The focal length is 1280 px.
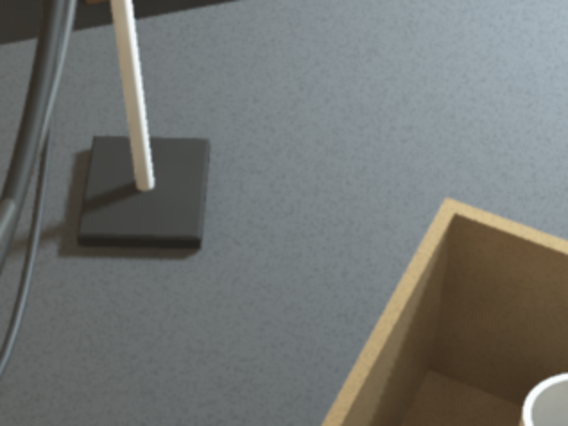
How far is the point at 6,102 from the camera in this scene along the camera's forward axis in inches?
40.71

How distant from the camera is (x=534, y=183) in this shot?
97.9 cm

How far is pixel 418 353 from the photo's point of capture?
31.45 inches

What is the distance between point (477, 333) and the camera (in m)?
0.81

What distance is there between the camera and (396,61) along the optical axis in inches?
41.93

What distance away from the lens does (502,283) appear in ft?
2.51

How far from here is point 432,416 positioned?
84.3cm
